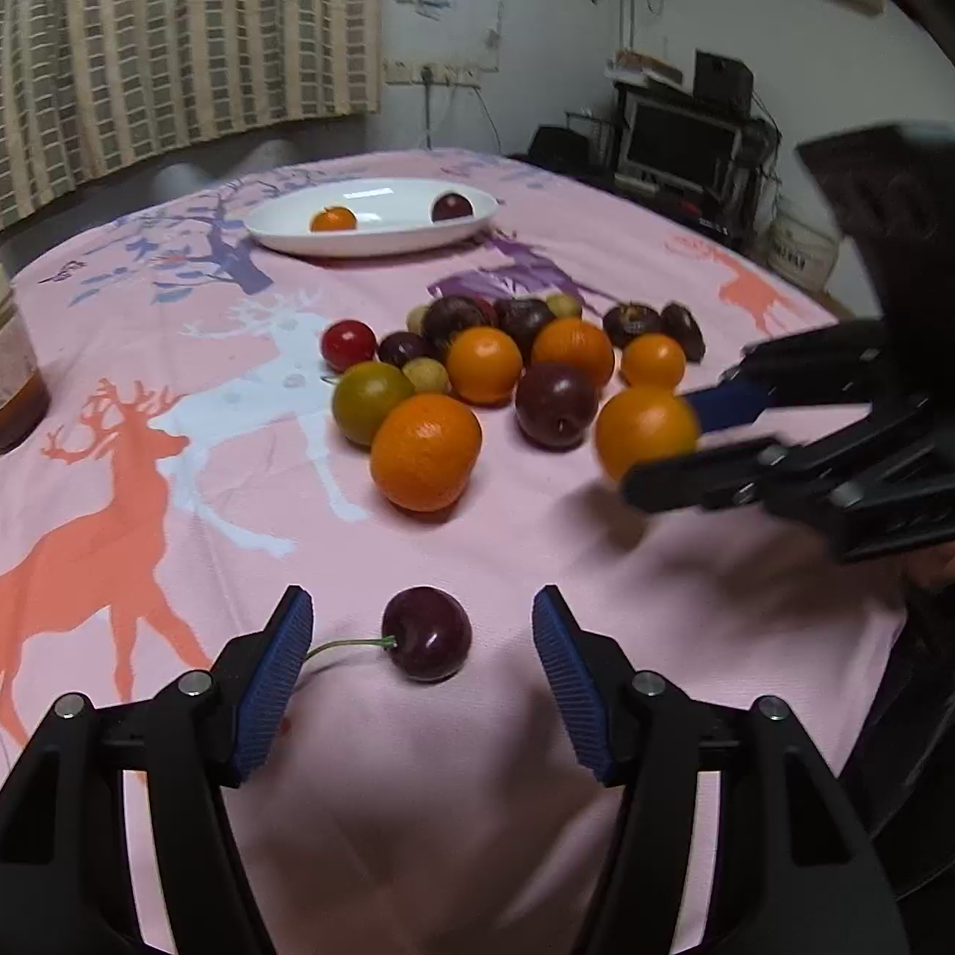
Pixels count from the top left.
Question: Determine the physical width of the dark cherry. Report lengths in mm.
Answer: 26

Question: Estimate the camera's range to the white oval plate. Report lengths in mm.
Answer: 318

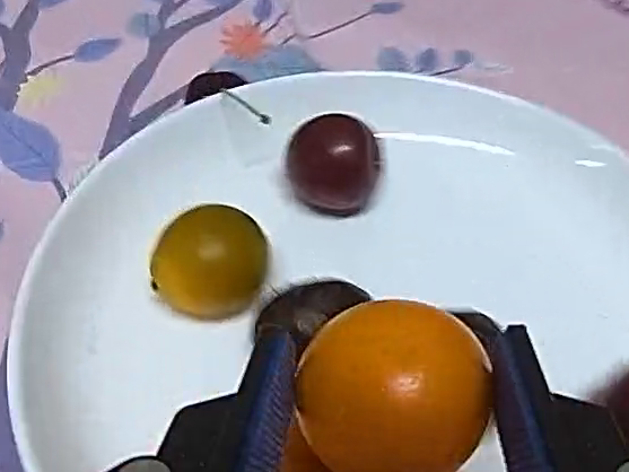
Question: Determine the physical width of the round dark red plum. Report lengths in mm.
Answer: 37

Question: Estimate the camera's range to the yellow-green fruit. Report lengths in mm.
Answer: 217

